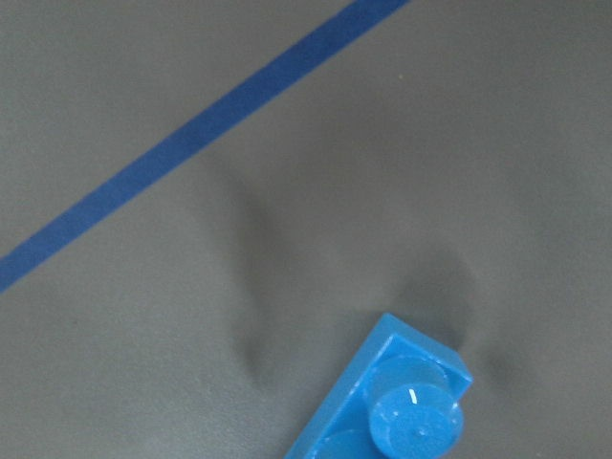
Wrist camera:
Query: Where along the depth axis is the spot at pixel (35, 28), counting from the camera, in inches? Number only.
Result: 5.8
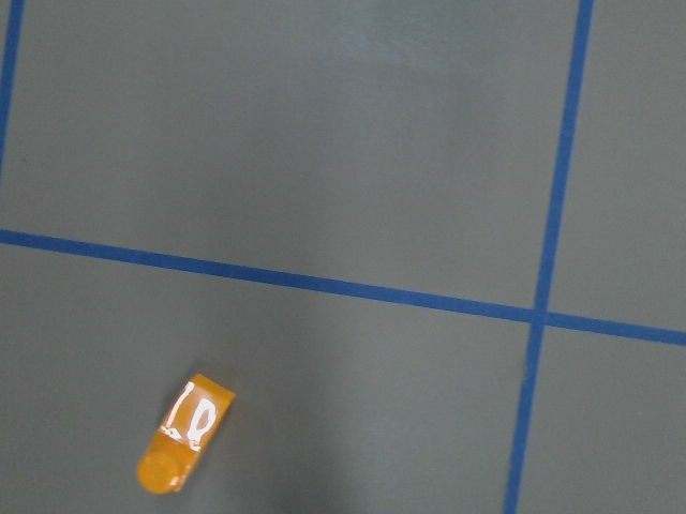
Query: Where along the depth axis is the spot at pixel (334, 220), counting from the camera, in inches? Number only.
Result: 13.9
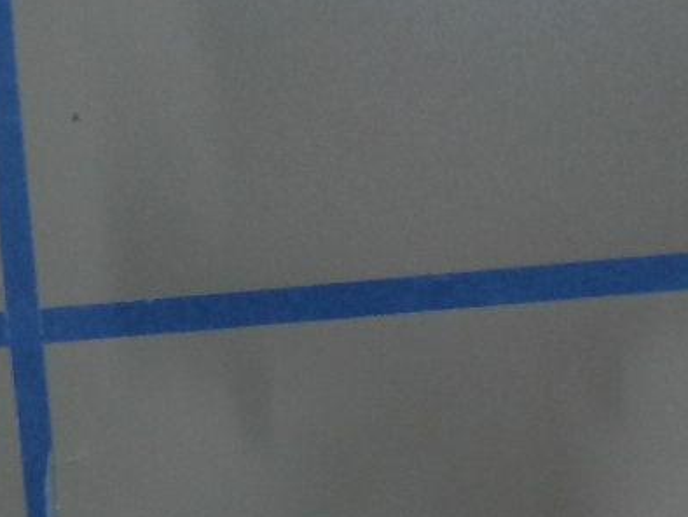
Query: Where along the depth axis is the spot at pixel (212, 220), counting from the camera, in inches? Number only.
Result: 8.9
